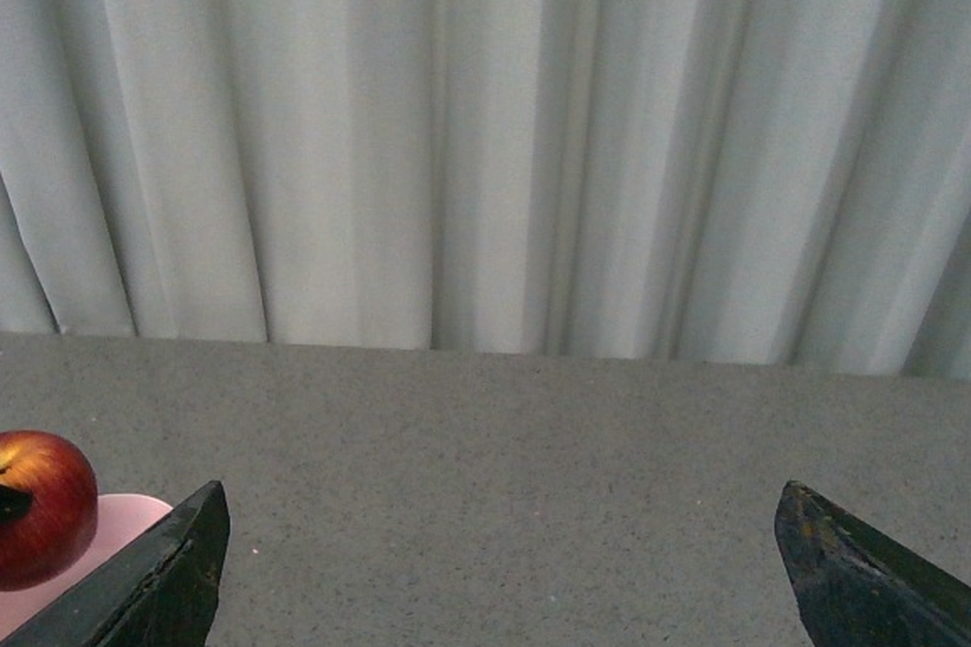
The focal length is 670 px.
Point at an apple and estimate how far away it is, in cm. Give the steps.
Position in the image: (27, 550)
Opposite edges: (3, 591), (31, 430)
Size in the image = √((31 − 3)² + (591 − 430)²) = 163 px
True size ≈ 7.9 cm
Distance = focal length × true size ÷ size in the image = 670 × 7.9 ÷ 163 = 32.5 cm
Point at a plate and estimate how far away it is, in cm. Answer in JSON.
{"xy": [125, 515], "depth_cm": 44.5}
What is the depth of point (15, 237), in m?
0.667
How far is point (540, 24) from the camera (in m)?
0.544
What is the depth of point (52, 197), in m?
0.623
